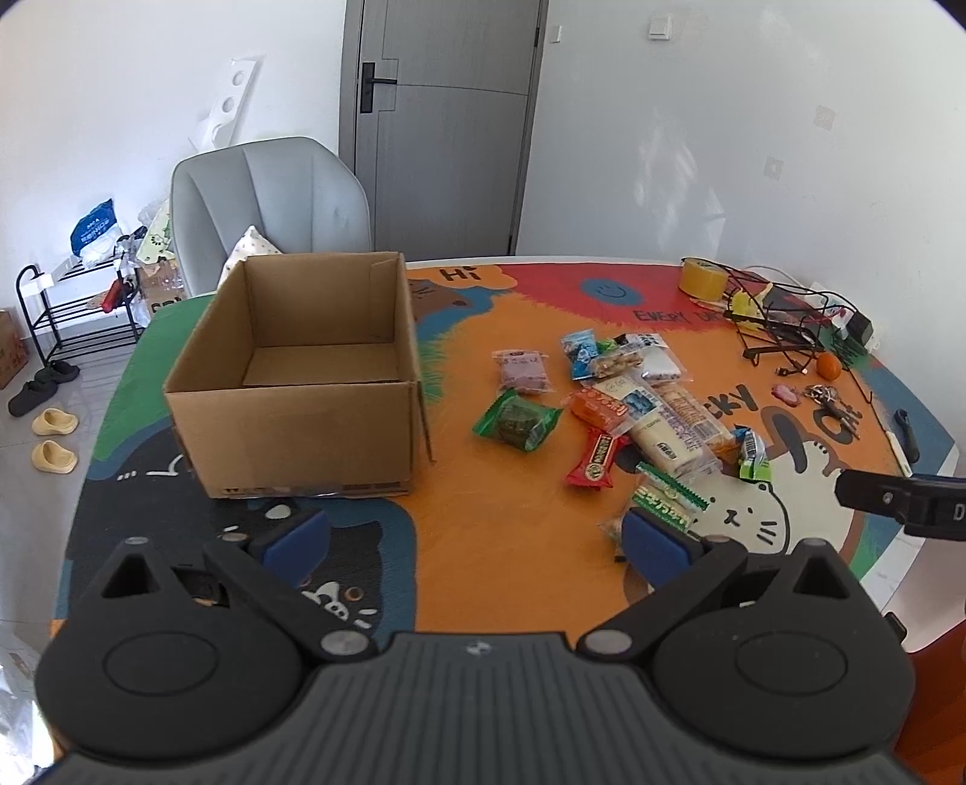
true width of the green packet @ (514, 421):
3.6 cm.
the red snack bar @ (591, 470) camera distance:
31.8 cm.
the green packet @ (514, 421) max extent:
5.0 cm.
range the red snack bar @ (591, 470) to the cardboard box @ (293, 390):
21.0 cm.
depth order the green packet @ (514, 421) vs the cardboard box @ (293, 390) - farther:
The green packet.
